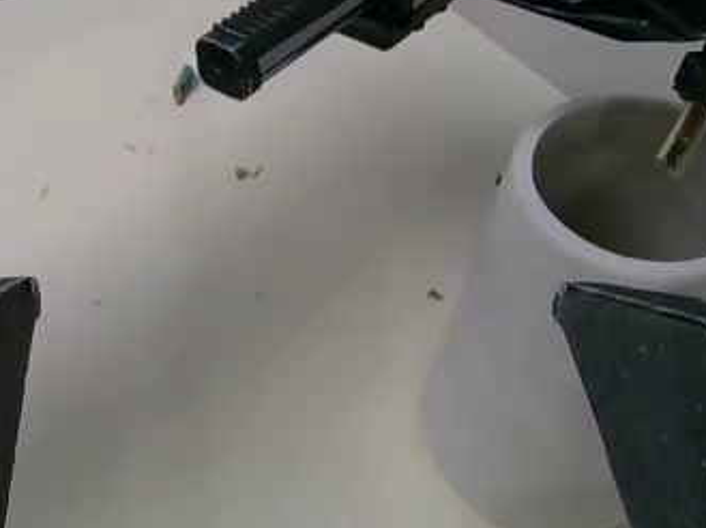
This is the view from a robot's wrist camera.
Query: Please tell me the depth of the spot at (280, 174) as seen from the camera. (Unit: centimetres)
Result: 39.4 centimetres
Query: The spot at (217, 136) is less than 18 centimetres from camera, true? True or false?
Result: False
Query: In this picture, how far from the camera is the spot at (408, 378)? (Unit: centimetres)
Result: 33.6 centimetres
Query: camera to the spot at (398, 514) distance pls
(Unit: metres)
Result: 0.306 metres
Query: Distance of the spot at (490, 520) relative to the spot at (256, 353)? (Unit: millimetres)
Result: 105 millimetres
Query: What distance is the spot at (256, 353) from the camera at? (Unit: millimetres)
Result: 338 millimetres
